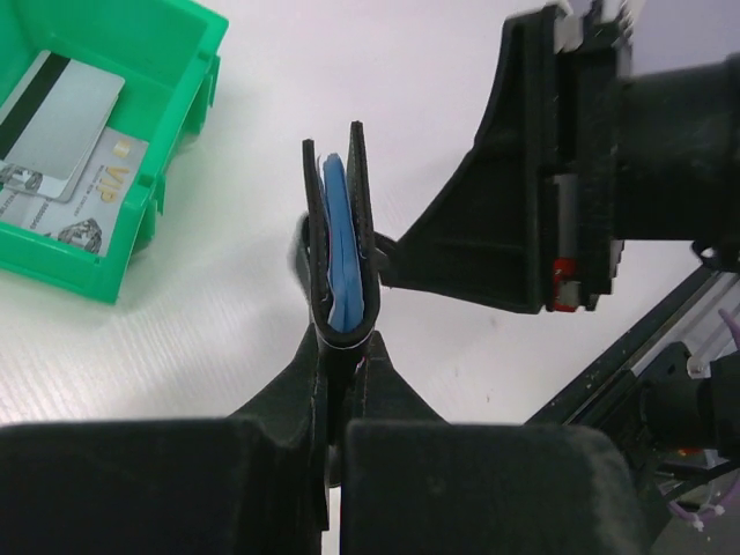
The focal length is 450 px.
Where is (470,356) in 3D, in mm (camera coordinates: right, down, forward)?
(81, 62, 379)

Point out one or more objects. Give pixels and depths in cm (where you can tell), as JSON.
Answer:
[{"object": "silvery-grey card", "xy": [64, 116], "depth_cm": 28.4}, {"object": "white card", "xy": [105, 186], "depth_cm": 28.6}, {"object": "pale blue plastic card", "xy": [343, 248], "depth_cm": 10.7}, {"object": "small black folding card holder", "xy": [310, 231]}]

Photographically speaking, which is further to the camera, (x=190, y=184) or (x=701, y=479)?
(x=701, y=479)

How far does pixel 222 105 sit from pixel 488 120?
0.259 meters

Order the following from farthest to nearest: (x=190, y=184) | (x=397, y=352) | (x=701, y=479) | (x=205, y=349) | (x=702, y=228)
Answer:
(x=701, y=479), (x=397, y=352), (x=190, y=184), (x=205, y=349), (x=702, y=228)

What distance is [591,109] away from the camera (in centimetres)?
12.9

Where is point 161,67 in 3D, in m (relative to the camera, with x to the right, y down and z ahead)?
(-0.143, -0.146, 0.303)

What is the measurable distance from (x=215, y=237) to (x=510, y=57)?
0.767 ft

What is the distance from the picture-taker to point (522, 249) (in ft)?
0.546

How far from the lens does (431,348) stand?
1.196 ft

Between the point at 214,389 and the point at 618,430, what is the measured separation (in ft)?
1.182

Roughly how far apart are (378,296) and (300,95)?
12.85 inches

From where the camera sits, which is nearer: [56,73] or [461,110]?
[56,73]

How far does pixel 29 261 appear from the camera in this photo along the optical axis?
0.233 meters

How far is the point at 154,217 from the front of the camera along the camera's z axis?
25.8cm

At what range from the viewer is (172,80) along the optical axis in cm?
31.1

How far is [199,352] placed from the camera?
0.290 m

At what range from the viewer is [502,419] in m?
0.376
